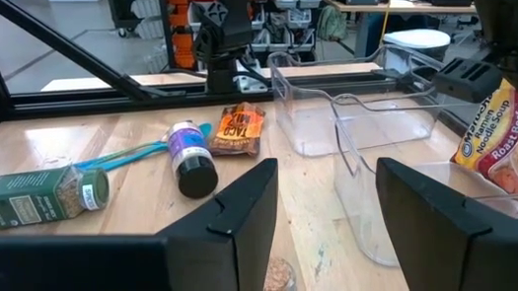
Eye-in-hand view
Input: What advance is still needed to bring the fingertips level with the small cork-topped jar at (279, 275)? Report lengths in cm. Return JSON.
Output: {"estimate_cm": 11.8}
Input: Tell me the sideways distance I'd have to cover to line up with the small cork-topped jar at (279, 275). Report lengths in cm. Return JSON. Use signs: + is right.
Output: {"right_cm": -2.5}
